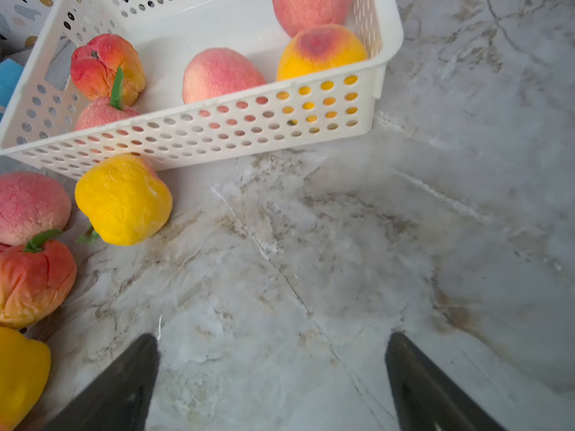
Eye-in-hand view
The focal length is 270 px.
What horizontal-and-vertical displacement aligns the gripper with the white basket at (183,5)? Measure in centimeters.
Left by 12.3 centimeters, then up by 13.9 centimeters.

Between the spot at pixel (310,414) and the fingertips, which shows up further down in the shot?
The spot at pixel (310,414).

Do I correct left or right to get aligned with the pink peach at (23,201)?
Left.

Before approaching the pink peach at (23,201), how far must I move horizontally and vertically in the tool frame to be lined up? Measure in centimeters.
Left by 22.9 centimeters, then down by 2.7 centimeters.

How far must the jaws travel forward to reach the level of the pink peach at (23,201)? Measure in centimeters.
About 15.2 centimeters.

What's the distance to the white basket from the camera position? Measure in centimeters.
About 36.1 centimeters.

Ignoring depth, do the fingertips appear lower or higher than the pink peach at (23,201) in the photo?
Lower.

